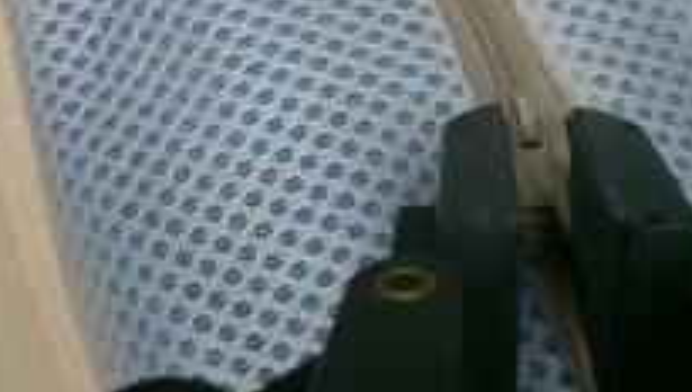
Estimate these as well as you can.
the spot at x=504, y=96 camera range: 4.0 inches
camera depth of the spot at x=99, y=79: 4.3 inches
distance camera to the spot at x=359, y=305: 2.7 inches
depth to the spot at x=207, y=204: 3.9 inches
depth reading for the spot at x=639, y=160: 3.2 inches
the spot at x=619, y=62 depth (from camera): 4.3 inches
